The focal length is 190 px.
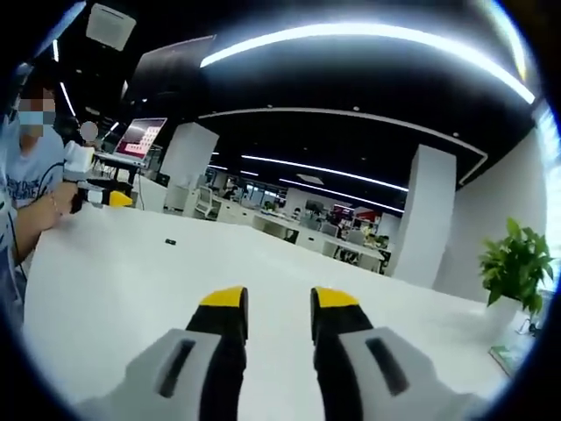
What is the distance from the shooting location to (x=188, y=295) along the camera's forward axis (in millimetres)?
242

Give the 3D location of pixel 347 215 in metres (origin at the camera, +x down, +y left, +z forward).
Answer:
(0.151, -1.594, 4.187)

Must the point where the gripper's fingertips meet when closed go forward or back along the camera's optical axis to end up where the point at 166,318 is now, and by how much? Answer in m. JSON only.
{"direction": "forward", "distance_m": 0.038}

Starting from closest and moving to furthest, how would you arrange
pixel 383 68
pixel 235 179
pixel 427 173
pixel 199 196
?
1. pixel 383 68
2. pixel 427 173
3. pixel 199 196
4. pixel 235 179

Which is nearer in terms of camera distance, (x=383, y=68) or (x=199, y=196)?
(x=383, y=68)

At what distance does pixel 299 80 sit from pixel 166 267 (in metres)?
2.418

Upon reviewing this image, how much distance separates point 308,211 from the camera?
176.94 inches

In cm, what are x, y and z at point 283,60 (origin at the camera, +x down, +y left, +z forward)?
(-172.3, -4.1, 165.4)

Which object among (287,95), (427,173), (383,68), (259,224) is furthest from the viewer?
(259,224)

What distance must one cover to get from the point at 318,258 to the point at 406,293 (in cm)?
47.1

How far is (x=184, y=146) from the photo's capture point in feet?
13.224

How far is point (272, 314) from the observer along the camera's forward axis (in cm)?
27.4

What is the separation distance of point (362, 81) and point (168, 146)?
4.688 metres

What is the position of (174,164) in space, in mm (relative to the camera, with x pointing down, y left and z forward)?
(-1107, 2616, 3998)

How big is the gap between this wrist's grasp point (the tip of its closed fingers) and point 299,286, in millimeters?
350

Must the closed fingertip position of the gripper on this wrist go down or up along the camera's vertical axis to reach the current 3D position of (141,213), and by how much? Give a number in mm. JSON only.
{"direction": "up", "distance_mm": 38}

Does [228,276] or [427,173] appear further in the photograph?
[427,173]

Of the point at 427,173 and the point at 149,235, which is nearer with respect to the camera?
the point at 149,235

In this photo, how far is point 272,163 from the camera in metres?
4.546

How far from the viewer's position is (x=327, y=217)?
4.371m

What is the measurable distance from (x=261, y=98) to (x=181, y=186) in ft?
9.345

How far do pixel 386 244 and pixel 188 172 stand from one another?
17.103 feet

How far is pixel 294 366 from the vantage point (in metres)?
0.159

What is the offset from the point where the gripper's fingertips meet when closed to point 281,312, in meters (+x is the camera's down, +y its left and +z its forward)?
(0.126, 0.008, 0.161)

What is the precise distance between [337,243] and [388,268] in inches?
36.26

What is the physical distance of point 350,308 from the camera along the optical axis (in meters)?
0.080

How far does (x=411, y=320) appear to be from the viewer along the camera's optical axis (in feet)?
1.059
